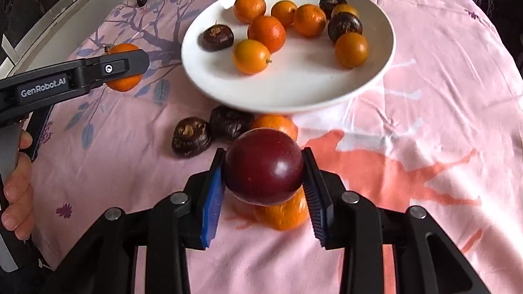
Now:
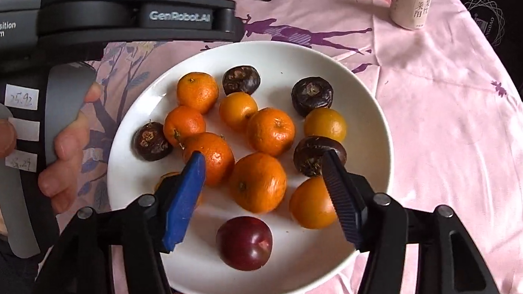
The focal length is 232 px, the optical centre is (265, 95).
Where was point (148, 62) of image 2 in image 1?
[196, 4]
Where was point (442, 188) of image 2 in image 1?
[435, 60]
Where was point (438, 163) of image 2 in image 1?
[428, 46]
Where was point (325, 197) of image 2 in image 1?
[354, 40]
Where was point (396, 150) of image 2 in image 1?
[396, 37]
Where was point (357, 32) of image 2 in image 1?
out of view
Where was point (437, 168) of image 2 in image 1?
[428, 49]
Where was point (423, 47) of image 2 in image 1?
out of view
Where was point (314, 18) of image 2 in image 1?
out of view
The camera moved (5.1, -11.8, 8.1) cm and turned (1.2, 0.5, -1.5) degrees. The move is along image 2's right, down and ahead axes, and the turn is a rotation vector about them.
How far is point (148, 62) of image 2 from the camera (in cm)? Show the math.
In image 1: (196, 4)
Lens distortion: too large to triangulate
Estimated depth ≈ 33.0 cm
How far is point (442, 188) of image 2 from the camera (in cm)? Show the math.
In image 1: (435, 60)
Lens distortion: too large to triangulate
Estimated depth ≈ 15.1 cm
